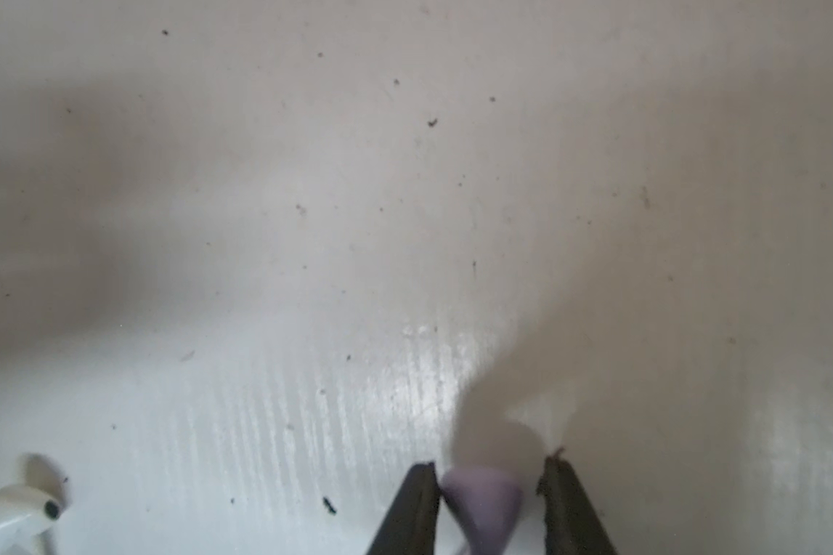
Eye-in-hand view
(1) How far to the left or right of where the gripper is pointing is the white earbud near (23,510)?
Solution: 120 millimetres left
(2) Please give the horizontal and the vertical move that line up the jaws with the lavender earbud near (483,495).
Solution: 0 millimetres right, 8 millimetres down
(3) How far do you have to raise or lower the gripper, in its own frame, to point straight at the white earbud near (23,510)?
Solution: 35 millimetres down
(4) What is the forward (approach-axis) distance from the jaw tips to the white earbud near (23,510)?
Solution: 21 millimetres
